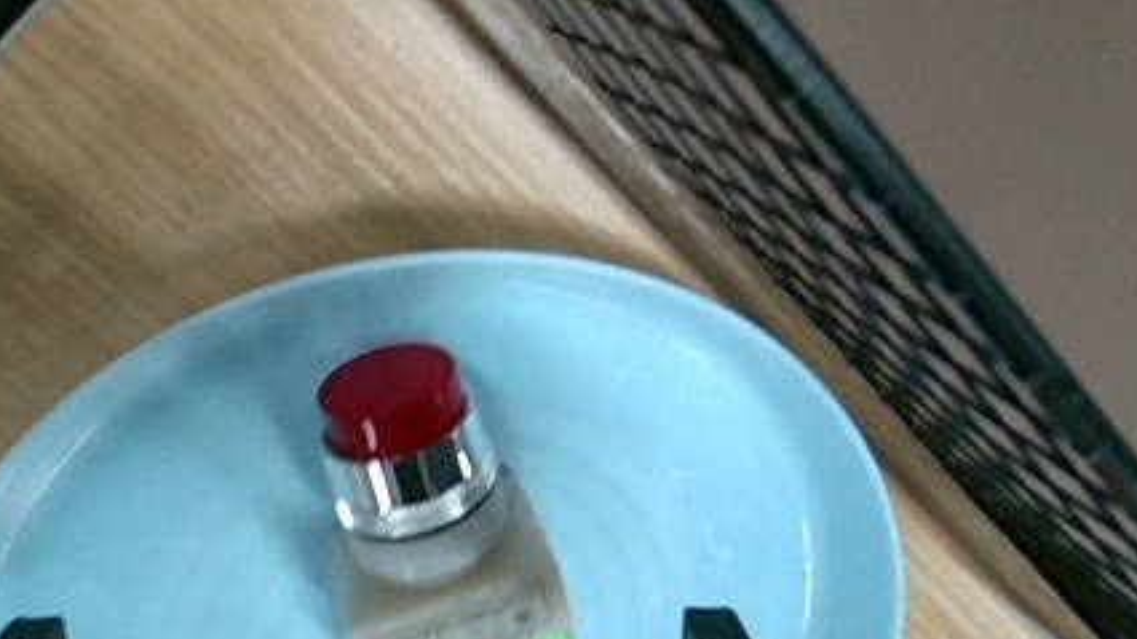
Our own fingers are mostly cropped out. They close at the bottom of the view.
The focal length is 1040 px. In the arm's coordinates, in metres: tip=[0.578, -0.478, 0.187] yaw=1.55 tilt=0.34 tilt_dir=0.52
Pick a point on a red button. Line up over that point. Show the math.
Red button: at (426, 570)
Spot straight below the gripper: (381, 631)
Gap right in the picture ≈ 0.008 m
Gap up in the picture ≈ 0.008 m
Picture right, in the arm's axes = (cos(yaw), sin(yaw)) = (cos(1.55), sin(1.55)) = (0.021, 1.000)
Picture up, in the arm's axes = (-sin(yaw), cos(yaw)) = (-1.000, 0.021)
Move = gap right × picture right + gap up × picture up = 0.008 × (0.021, 1.000) + 0.008 × (-1.000, 0.021) = (-0.008, 0.008) m
Target = tip + move = (0.578, -0.478) + (-0.008, 0.008) = (0.570, -0.470) m
Distance to move = √((-0.008)² + 0.008²) = 0.011 m
Lined up before moving (within 0.02 m)? 0.011 < 0.02, so yes
